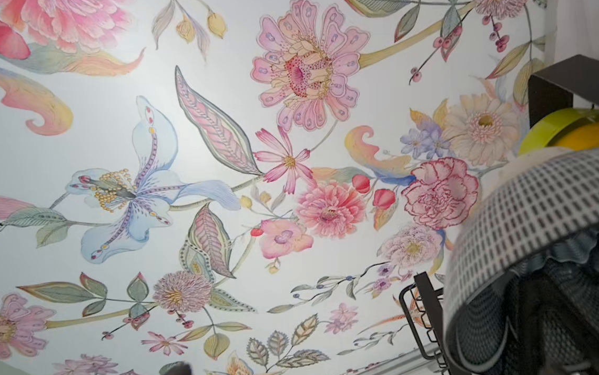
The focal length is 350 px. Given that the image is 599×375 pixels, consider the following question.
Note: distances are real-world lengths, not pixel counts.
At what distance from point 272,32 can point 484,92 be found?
0.978ft

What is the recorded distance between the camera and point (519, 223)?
0.316 ft

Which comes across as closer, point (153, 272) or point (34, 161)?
point (34, 161)

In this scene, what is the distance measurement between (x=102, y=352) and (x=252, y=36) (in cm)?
59.9

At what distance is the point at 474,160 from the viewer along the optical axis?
1.744 ft

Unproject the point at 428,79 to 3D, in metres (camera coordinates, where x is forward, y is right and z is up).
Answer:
(0.453, 0.176, 0.136)

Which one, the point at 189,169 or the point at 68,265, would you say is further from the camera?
the point at 68,265

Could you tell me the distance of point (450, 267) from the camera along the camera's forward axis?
0.128 metres

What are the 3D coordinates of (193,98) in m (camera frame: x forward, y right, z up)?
(0.448, -0.121, 0.099)

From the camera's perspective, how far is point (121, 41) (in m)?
0.406

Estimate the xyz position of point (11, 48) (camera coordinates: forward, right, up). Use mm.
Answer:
(403, -277, 129)

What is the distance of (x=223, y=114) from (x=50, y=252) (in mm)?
315

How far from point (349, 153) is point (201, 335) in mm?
447

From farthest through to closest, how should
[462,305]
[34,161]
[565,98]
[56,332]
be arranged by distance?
[56,332]
[34,161]
[565,98]
[462,305]

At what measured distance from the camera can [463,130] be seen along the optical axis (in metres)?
0.499

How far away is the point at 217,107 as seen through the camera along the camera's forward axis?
45.6 cm

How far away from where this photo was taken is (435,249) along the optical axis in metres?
0.646

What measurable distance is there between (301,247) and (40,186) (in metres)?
0.350

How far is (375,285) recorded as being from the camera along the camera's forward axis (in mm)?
687

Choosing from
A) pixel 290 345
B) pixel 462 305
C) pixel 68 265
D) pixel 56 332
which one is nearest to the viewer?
pixel 462 305

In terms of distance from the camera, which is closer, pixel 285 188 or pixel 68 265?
pixel 285 188

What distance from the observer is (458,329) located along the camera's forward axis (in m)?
0.128

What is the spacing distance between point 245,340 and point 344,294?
0.219 m
